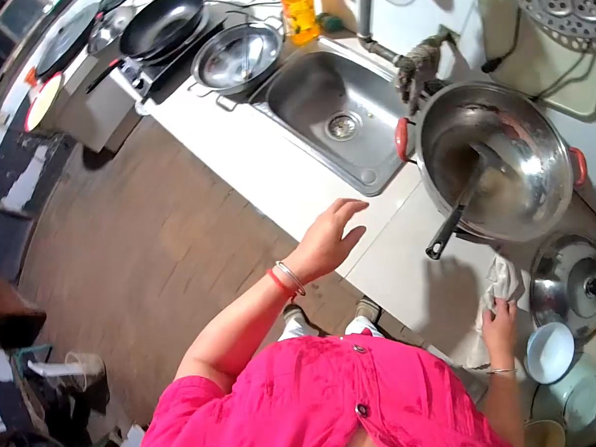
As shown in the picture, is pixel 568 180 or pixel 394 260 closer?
pixel 568 180

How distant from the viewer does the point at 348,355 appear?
0.983 feet

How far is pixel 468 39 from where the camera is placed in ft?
1.71

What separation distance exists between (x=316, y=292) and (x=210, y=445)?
4.029 ft

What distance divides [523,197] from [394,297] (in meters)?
0.37

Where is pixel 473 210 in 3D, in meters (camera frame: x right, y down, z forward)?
(0.367, -0.033, 0.567)

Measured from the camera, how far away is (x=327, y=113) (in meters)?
0.91

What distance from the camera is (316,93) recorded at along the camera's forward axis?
0.88m

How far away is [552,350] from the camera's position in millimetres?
483

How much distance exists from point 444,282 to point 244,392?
0.52 meters

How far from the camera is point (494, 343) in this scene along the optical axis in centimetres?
45.9

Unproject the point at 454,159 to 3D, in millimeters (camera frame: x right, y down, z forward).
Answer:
(323, -141, 567)

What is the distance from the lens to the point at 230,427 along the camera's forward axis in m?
0.21

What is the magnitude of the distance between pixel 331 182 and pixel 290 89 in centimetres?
34.7

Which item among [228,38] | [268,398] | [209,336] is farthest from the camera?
[228,38]

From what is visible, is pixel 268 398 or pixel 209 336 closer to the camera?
pixel 268 398

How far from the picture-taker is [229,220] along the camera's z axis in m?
1.51

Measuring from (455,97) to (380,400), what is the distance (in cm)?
64.4

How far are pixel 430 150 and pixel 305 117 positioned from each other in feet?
1.46

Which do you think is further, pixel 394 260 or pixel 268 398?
pixel 394 260

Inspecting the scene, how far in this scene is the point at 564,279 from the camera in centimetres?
53.7

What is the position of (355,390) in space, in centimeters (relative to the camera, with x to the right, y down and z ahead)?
(4.9, 15.7, 25.2)

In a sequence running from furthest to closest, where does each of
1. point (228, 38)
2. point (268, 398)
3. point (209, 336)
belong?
1. point (228, 38)
2. point (209, 336)
3. point (268, 398)
